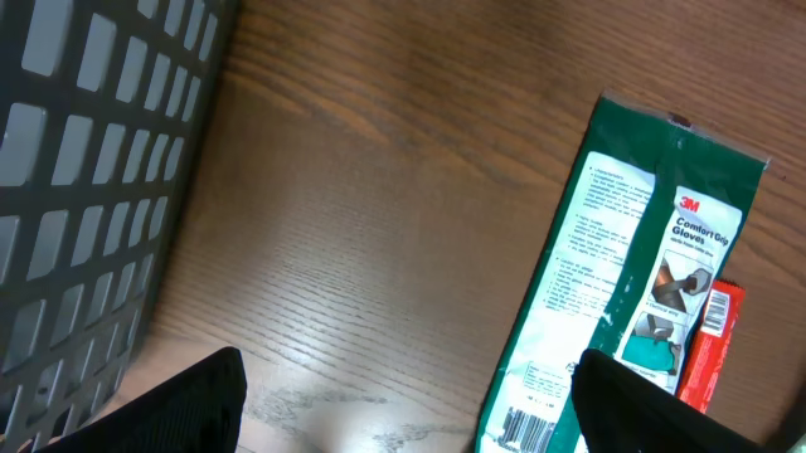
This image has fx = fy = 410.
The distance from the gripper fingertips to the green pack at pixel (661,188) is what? 27.6 centimetres.
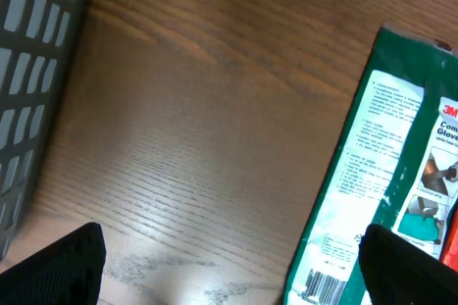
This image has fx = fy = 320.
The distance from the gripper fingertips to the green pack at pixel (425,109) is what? 27.0 centimetres.
